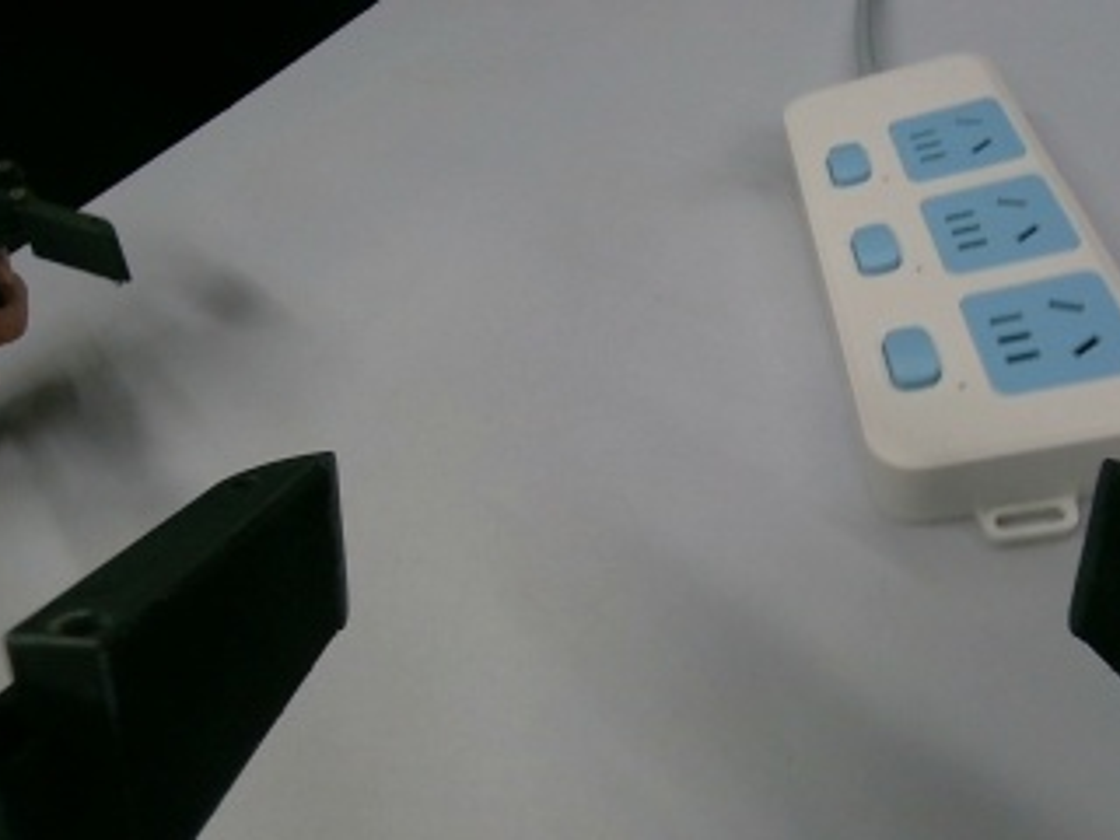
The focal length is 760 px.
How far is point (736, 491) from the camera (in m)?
0.218
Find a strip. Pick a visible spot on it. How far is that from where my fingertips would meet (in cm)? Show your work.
Where the fingertips would meet: pixel (688, 464), depth ≈ 11.2 cm
Strip: pixel (981, 285), depth ≈ 20.0 cm
Ahead = object depth - fingertip depth = 20.0 - 11.2 = 8.8 cm
Right of the fingertips ≈ 8.4 cm
Down from the fingertips ≈ -4.2 cm
Distance = √(ahead² + right² + down²) = √(8.8² + 8.4² + (-4.2)²) = 12.9 cm
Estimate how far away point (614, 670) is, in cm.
19.8
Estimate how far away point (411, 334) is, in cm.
30.8
